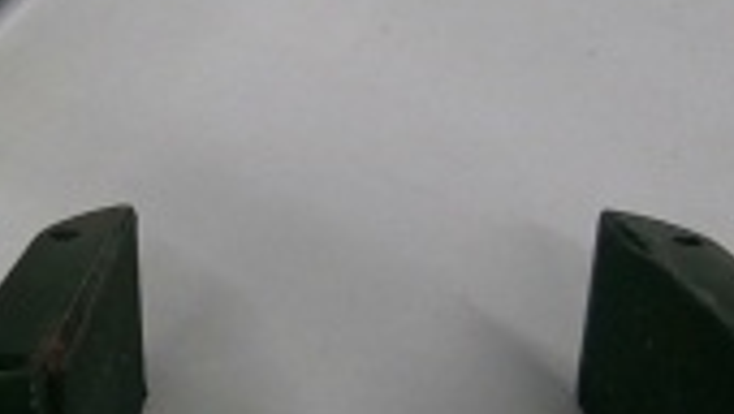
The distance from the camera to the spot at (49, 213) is 0.115m.
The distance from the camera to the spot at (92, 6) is 0.136m.
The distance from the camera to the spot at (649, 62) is 0.141m.
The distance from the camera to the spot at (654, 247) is 0.086m.
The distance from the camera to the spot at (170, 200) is 0.119m.
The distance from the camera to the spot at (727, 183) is 0.130m.
